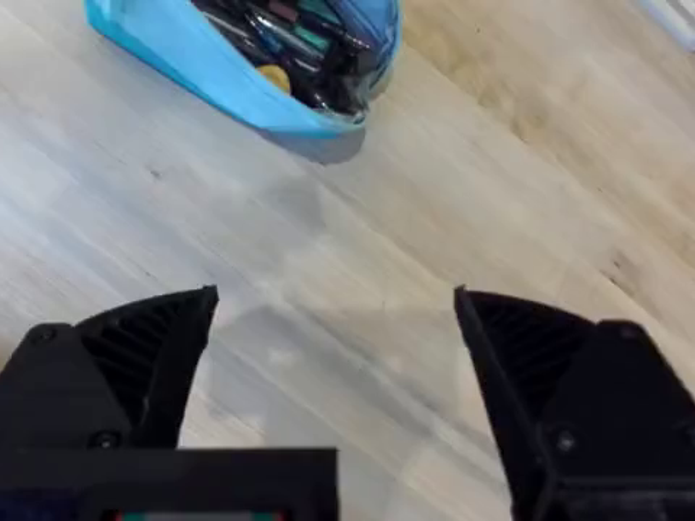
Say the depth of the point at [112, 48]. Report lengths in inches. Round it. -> 16 inches.
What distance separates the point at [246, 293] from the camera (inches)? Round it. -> 16 inches.
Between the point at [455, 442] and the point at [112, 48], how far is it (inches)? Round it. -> 16 inches.
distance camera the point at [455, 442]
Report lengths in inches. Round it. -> 17 inches.
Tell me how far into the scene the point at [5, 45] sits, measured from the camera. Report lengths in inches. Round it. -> 15 inches.
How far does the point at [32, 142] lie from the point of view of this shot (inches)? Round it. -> 15 inches.
